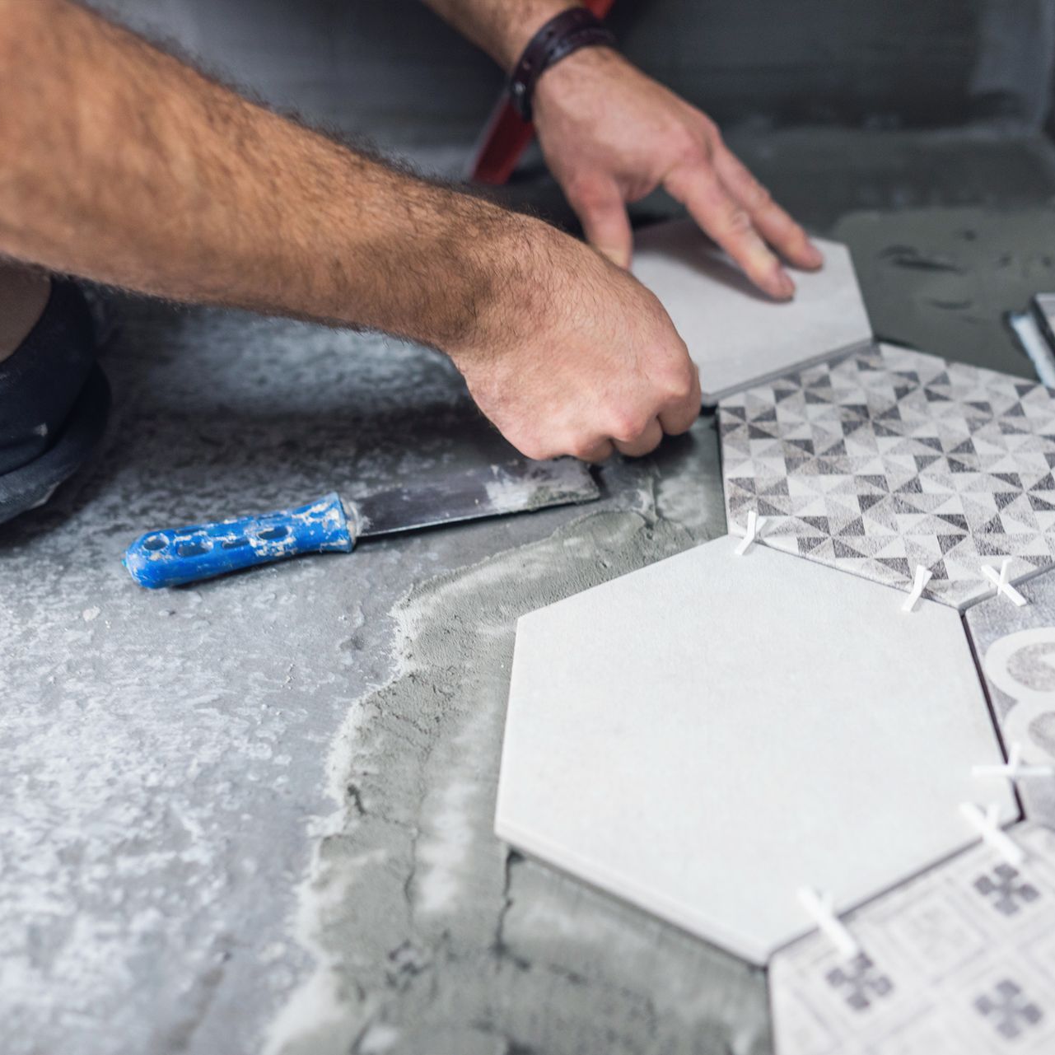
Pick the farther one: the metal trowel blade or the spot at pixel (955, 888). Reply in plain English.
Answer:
It's the metal trowel blade.
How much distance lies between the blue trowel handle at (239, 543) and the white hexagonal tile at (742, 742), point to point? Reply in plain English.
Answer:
Somewhere around 26.3 centimetres.
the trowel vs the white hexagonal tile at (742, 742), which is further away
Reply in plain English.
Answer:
The trowel, I'd say.
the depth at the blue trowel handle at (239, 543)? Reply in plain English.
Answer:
It's about 64.3 centimetres away.
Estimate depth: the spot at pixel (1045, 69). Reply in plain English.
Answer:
About 103.1 centimetres from the camera.
